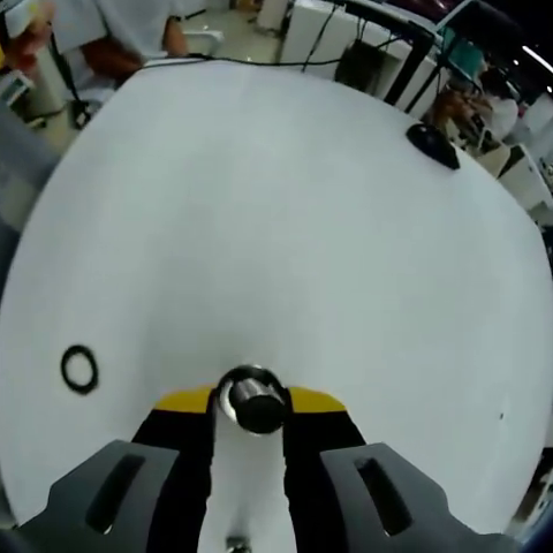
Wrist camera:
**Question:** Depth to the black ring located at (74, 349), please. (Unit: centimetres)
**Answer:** 13.5 centimetres

